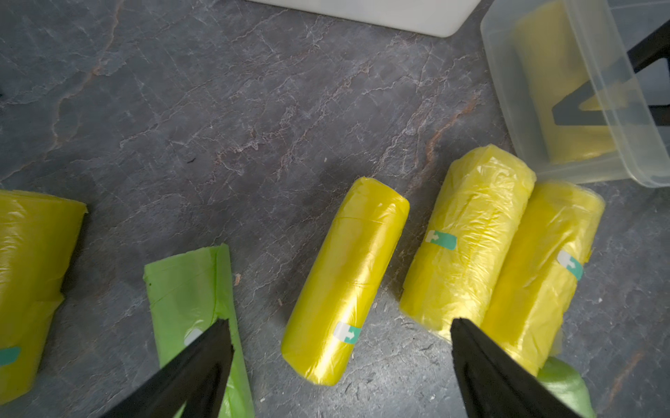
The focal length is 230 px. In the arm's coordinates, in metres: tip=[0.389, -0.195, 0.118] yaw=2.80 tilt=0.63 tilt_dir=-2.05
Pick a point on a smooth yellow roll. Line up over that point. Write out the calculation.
Smooth yellow roll: at (550, 250)
Going straight down, the gripper lands at: (329, 300)
Error right in the image ≈ 0.165 m
Error up in the image ≈ 0.029 m
Image right, in the arm's axes = (cos(yaw), sin(yaw)) = (cos(2.80), sin(2.80)) = (-0.942, 0.335)
Image up, in the arm's axes = (-sin(yaw), cos(yaw)) = (-0.335, -0.942)
Move = error right × image right + error up × image up = 0.165 × (-0.942, 0.335) + 0.029 × (-0.335, -0.942) = (-0.165, 0.028) m
Target = tip + move = (0.389, -0.195) + (-0.165, 0.028) = (0.224, -0.167) m
Distance to move = √((-0.165)² + 0.028²) = 0.167 m
Lined up before moving (within 0.02 m)? 0.167 ≥ 0.02, so no
